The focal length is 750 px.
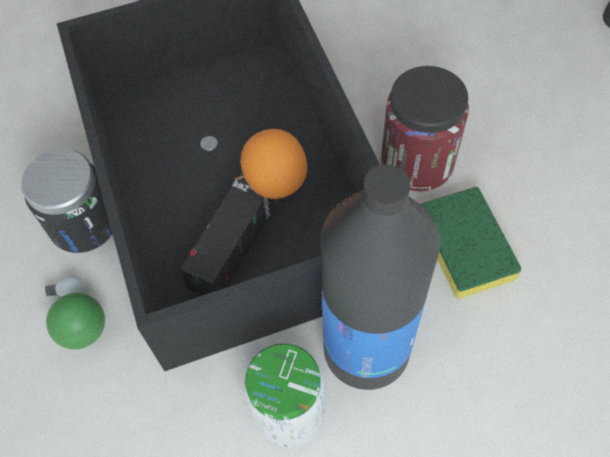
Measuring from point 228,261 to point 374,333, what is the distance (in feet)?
0.701

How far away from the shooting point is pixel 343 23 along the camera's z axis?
96.8 cm

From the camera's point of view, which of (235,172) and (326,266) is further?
(235,172)

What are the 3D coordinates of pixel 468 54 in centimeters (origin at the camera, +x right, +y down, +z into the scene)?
(20.5, -21.8, 93.7)

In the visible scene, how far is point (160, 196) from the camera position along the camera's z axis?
0.846 meters

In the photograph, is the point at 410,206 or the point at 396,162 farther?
the point at 396,162

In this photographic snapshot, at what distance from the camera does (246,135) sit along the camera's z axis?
0.884 m

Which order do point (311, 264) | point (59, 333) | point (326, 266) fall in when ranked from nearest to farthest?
point (326, 266)
point (311, 264)
point (59, 333)

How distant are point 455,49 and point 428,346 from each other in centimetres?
39.7

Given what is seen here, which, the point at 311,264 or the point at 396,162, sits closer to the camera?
the point at 311,264

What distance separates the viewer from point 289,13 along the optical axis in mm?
850

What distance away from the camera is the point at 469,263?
30.30 inches

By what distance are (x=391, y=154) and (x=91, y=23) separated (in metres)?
0.361

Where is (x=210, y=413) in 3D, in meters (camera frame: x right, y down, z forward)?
(-0.093, 0.181, 0.728)

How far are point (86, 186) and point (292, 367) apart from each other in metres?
0.282

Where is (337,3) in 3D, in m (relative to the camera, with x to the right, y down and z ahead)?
(0.043, -0.297, 0.985)

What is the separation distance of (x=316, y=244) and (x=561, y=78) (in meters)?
0.377

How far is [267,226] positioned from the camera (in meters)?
0.823

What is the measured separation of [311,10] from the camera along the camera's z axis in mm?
981

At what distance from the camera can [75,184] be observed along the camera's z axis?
744 millimetres

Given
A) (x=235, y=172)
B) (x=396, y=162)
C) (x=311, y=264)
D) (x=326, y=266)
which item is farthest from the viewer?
(x=235, y=172)

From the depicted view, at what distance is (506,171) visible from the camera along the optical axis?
85.2 cm

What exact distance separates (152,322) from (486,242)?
1.162ft
